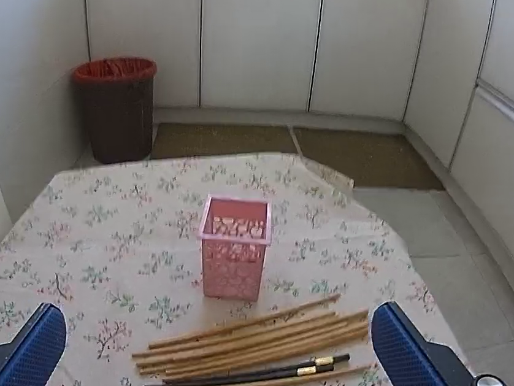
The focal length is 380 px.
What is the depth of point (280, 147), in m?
1.30
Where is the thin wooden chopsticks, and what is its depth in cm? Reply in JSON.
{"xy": [258, 339], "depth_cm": 40.2}
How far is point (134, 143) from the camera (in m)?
1.16
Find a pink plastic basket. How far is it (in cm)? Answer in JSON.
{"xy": [235, 254], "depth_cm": 40.7}
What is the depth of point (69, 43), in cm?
103.4
